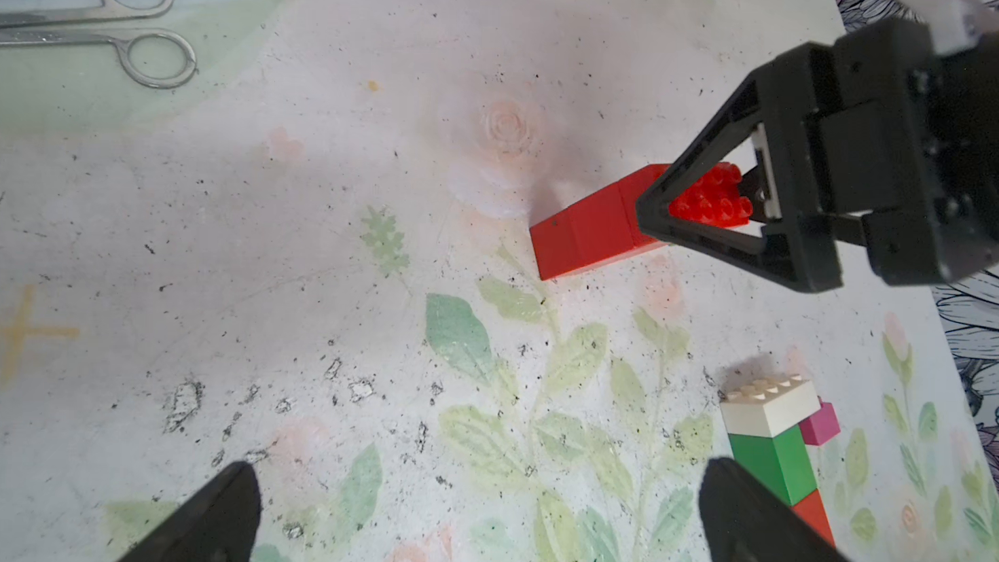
**Question:** How far is the fingertip position from the pink brick at x=820, y=428? A rough figure will do. Spell it out.
**Answer:** Thirty-three centimetres.

**Question:** remaining end effector advance to the dark green brick at x=774, y=459? A rough figure will do. Spell it out.
**Answer:** Fourteen centimetres.

**Question:** Which way should the end effector shift to line up with the dark green brick at x=774, y=459, left or right?
**Answer:** Right.

